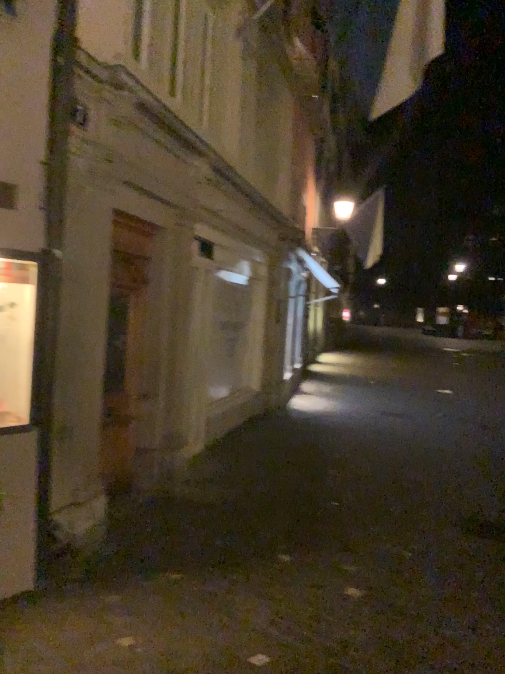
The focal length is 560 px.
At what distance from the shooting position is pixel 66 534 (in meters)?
3.68

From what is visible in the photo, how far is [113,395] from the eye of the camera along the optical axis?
4.86m

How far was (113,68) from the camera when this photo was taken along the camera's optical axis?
354 cm

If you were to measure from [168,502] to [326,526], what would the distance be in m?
1.37

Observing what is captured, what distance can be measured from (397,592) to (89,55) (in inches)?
151

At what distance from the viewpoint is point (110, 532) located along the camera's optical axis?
13.6ft

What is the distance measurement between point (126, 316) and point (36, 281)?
179cm

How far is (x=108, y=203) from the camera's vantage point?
3.93 m

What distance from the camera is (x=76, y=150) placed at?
341cm

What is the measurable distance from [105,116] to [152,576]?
2941 mm

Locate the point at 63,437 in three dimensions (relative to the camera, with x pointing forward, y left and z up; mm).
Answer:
(3549, 1186, -676)

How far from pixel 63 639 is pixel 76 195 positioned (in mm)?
2450

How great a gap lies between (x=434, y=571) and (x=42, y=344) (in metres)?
3.04

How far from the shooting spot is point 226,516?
4723mm

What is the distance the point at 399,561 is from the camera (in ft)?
13.4

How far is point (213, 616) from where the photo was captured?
3.12 meters

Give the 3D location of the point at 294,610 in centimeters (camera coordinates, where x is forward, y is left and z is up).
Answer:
(326, -25, -162)

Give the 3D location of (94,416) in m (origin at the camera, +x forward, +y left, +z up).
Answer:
(3.92, 1.09, -0.60)
